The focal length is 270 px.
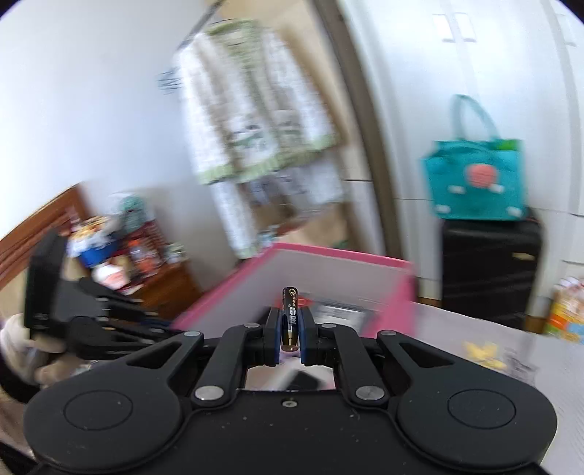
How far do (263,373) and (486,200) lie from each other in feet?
2.362

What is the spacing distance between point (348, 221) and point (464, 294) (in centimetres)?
71.9

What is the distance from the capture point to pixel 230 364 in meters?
0.070

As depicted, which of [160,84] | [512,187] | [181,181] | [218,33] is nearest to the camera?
[512,187]

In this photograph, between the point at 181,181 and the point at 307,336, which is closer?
the point at 307,336

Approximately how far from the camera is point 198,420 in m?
0.047

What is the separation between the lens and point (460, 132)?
2.275ft

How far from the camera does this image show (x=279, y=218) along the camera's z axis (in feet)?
5.392

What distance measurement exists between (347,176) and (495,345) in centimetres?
110.2

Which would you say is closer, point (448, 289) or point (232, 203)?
point (448, 289)

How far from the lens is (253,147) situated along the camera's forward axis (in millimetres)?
932

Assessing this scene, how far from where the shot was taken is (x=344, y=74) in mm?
898

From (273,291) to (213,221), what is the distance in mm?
1278

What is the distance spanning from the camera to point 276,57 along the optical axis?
2.894 feet

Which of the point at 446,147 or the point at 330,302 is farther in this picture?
the point at 446,147

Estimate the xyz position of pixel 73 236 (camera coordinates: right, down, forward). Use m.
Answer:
(-1.051, -0.078, 1.010)

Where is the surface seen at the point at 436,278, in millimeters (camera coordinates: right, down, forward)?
(656, 116, 1086)

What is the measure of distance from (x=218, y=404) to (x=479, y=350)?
317 millimetres

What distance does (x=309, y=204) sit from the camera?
150.4 cm

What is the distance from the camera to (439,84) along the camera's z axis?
25.36 inches

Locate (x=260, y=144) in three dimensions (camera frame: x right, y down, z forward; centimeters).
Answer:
(-10.5, -39.5, 93.6)

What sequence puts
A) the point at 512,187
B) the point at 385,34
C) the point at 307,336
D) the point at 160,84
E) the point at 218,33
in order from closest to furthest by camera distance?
1. the point at 307,336
2. the point at 512,187
3. the point at 385,34
4. the point at 218,33
5. the point at 160,84

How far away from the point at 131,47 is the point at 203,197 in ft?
3.372
